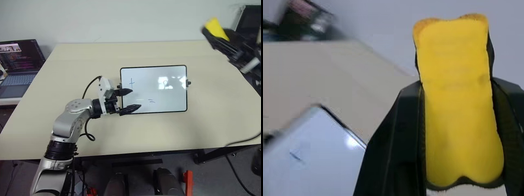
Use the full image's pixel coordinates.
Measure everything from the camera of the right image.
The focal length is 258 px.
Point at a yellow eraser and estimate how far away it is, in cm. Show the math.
Pixel: (458, 105)
Endpoints: (451, 19), (466, 179)
Size in pixels = √((466 − 451)² + (179 − 19)²) = 161 px
Actual size ≈ 5.7 cm
Distance from the camera = focal length × actual size / size in pixels = 258 × 5.7 / 161 = 9.1 cm
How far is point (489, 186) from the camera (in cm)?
7.9
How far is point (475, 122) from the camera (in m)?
0.084
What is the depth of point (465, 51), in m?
0.093
